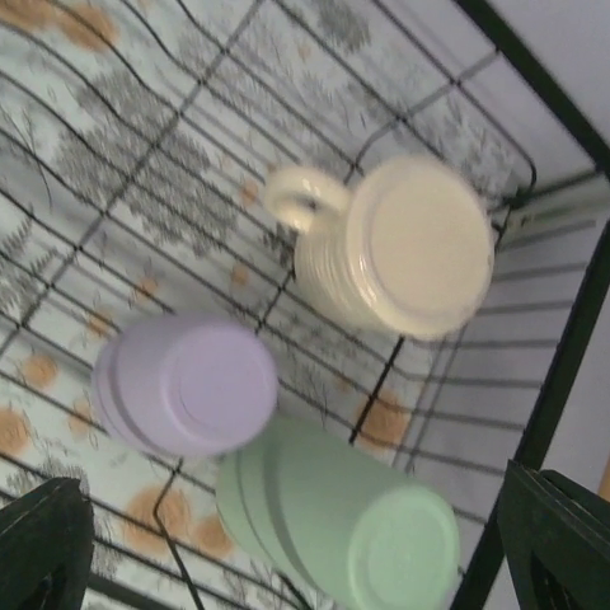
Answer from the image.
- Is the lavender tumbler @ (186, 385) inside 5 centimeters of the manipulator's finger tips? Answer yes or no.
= no
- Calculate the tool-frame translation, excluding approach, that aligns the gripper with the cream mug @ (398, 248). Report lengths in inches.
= 1.9 right, then 1.0 down
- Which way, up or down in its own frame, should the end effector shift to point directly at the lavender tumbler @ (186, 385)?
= down
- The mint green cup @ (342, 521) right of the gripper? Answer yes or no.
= yes
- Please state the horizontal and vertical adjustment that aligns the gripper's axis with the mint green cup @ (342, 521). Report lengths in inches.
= 0.6 right, then 4.4 down
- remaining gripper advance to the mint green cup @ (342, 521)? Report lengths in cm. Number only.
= 10.1
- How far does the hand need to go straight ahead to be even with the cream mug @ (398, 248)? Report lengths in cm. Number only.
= 21.3
